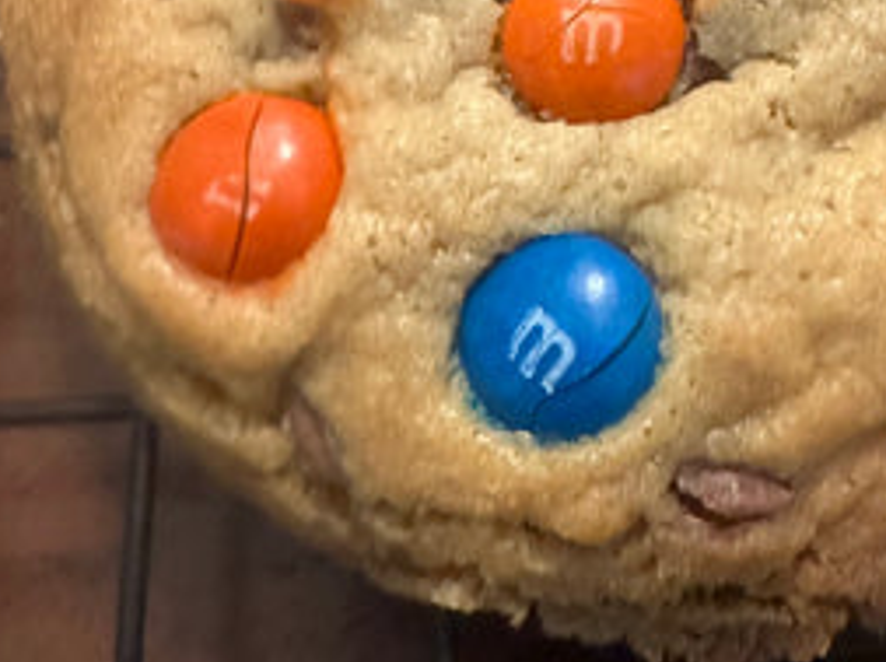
Q: How wide is the orange m&m candy @ <246, 187>, so I know how far to open the claw in inches?
A: About 0.5 inches across.
Q: What's the straight distance from the partially visible cookie @ <695, 33> over to the m&m candy @ <562, 338> in inches?
A: It's about 1.0 inches.
Q: Check whether the m&m candy @ <562, 338> measures more than 1 inch from side to side. (yes/no)
A: No.
Q: What distance separates the m&m candy @ <562, 338> from the camera in inches?
A: Around 7.0 inches.
